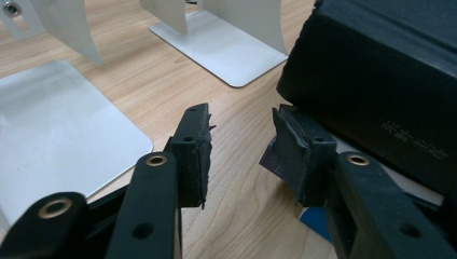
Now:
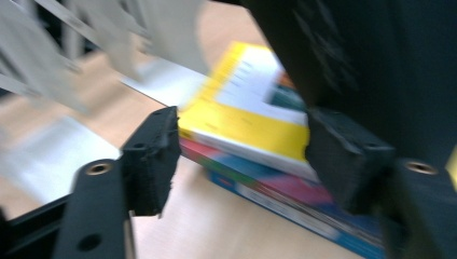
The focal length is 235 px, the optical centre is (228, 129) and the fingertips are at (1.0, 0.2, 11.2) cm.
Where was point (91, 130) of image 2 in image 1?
[99, 89]
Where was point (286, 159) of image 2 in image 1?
out of view
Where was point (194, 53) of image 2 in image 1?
[271, 24]
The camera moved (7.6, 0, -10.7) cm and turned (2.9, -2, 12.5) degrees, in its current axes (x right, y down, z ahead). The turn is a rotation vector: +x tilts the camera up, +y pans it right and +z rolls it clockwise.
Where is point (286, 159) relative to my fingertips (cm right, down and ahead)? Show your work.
Same point in image 1: out of view, so can't triangulate
Depth by eye ≈ 17.9 cm
Right of the camera = (x - centre x) · depth / focal length = (286 - 228) · 17.9 / 235 = 4.4 cm
Down from the camera = (y - centre y) · depth / focal length = (159 - 129) · 17.9 / 235 = 2.3 cm
Offset = (right, down, depth) - fingertips = (4.4, 2.3, 17.9) - (1.0, 0.2, 11.2) = (3.4, 2.1, 6.7) cm
Between the fingers? no
